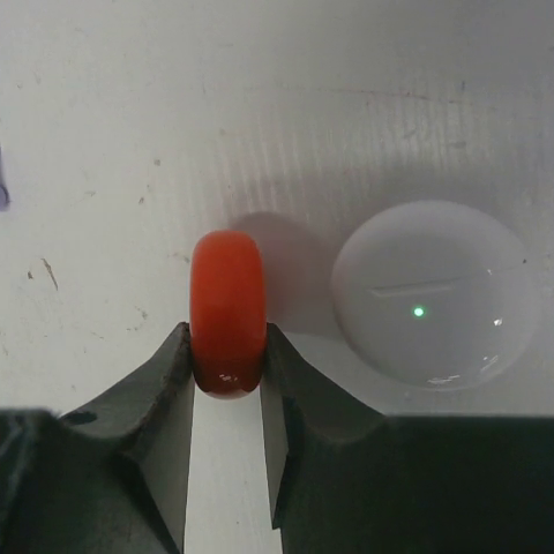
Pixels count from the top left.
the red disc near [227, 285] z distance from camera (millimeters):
119
